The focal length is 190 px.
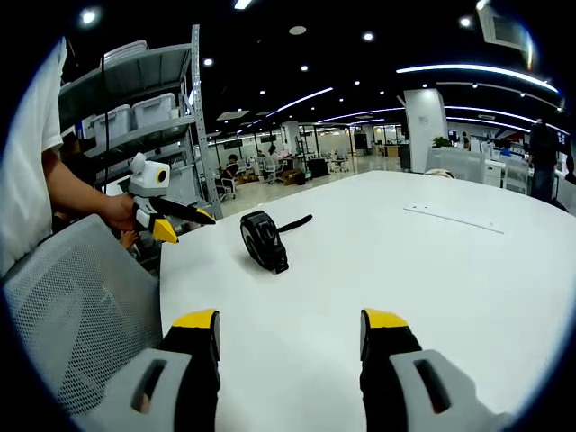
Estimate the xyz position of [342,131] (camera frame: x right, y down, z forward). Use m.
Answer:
(1.501, -2.658, 4.988)

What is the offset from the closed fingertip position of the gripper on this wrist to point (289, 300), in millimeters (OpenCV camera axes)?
(-6, 37, 105)

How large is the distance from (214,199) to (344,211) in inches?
31.00

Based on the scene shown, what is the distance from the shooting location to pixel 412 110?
3.498m

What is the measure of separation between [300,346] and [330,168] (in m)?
5.152

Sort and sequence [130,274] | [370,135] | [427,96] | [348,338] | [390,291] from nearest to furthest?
1. [348,338]
2. [390,291]
3. [130,274]
4. [427,96]
5. [370,135]

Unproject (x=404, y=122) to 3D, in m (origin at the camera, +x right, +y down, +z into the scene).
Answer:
(3.287, -2.899, 4.260)

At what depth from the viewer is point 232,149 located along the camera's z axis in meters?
5.140

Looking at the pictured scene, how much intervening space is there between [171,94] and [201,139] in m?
0.437

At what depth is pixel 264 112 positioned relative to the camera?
4.964 metres

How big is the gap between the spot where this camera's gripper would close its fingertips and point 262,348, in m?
0.085

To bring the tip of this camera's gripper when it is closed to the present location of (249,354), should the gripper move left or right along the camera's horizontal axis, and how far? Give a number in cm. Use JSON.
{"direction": "left", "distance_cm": 4.6}

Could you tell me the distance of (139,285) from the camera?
23.9cm

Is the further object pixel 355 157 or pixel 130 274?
pixel 355 157

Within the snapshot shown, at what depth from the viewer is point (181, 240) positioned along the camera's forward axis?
1.627 feet

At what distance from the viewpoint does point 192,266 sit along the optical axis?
0.346 metres

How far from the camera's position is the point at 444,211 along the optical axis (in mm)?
379

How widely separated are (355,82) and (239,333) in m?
5.215

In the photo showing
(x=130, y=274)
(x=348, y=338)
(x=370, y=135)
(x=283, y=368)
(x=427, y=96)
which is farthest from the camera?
(x=370, y=135)

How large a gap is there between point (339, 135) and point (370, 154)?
1.072 metres

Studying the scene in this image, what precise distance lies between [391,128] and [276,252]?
6020 millimetres

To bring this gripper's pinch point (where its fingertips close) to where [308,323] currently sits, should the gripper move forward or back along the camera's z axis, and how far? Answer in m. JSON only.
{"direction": "forward", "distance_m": 0.065}

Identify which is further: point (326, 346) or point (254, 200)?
point (254, 200)

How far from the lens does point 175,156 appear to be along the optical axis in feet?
6.678

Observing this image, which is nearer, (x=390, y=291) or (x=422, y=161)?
(x=390, y=291)

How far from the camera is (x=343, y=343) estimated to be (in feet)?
0.513

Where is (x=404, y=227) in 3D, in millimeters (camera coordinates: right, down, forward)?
(237, 9, 350)
